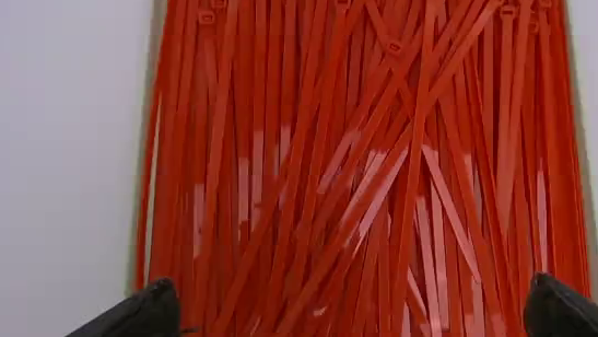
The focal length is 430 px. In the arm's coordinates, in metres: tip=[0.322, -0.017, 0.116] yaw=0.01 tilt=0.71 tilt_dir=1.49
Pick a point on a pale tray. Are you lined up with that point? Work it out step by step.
Pale tray: pixel (596, 263)
Where the gripper would land if it went straight down: (334, 273)
Offset right in the image ≈ 0.154 m
Offset up in the image ≈ 0.003 m
Image right, in the arm's axes = (cos(yaw), sin(yaw)) = (cos(0.01), sin(0.01)) = (1.000, 0.010)
Image up, in the arm's axes = (-sin(yaw), cos(yaw)) = (-0.010, 1.000)
Move = offset right × image right + offset up × image up = 0.154 × (1.000, 0.010) + 0.003 × (-0.010, 1.000) = (0.154, 0.005) m
New position = tip + move = (0.322, -0.017) + (0.154, 0.005) = (0.476, -0.012) m
Length of the move = √(0.154² + 0.005²) = 0.154 m
Lined up (within 0.02 m)? 0.154 ≥ 0.02, so no
